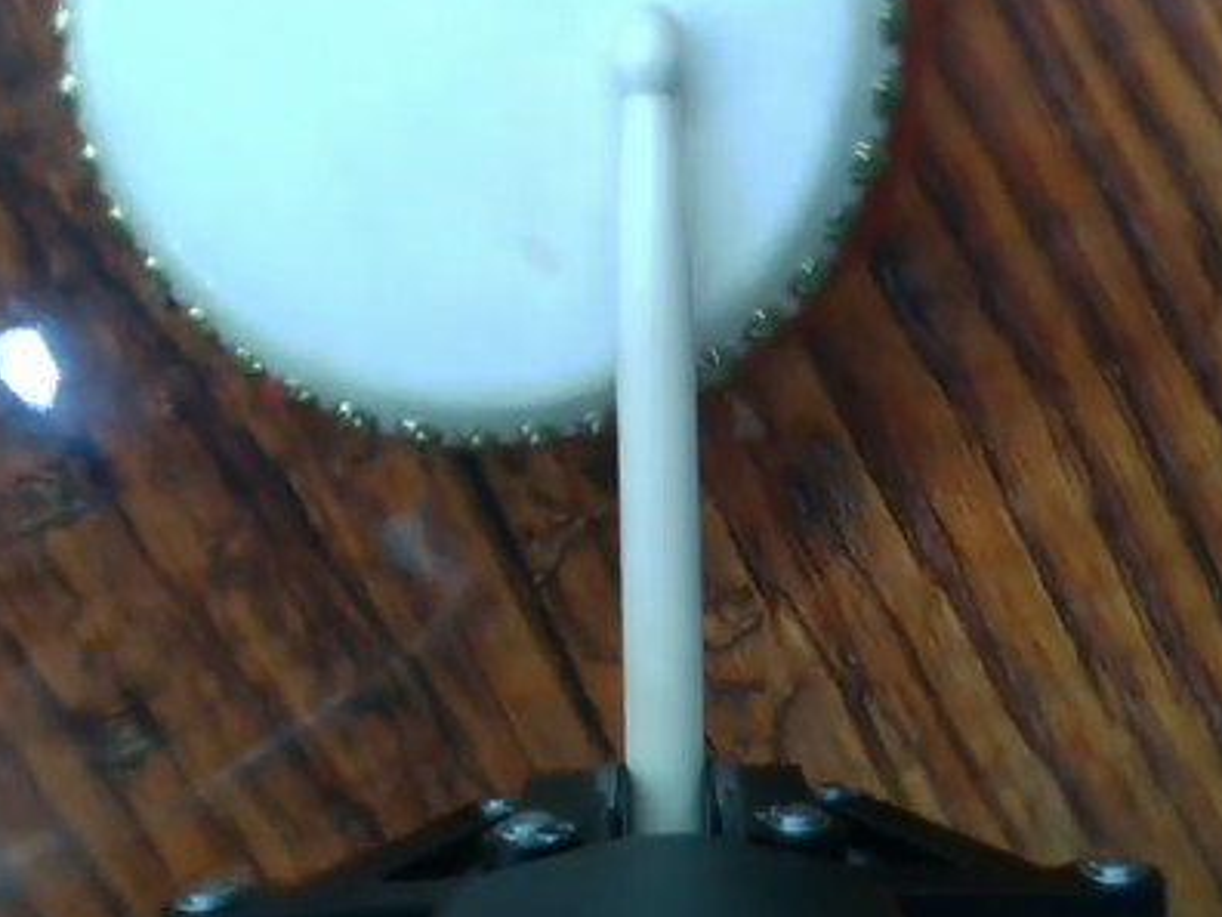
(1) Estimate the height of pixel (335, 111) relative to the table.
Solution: ~11.5cm
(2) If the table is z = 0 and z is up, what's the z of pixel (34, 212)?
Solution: ~0.0cm
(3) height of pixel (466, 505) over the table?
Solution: ~0.0cm
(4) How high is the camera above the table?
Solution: ~38.4cm
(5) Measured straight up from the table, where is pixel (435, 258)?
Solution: ~11.5cm
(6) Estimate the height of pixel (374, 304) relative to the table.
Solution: ~11.4cm
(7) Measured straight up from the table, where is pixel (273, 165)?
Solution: ~11.4cm
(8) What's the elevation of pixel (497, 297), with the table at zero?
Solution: ~11.5cm
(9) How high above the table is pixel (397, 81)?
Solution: ~11.5cm
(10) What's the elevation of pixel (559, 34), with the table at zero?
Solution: ~11.6cm
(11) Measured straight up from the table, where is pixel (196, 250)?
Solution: ~11.4cm
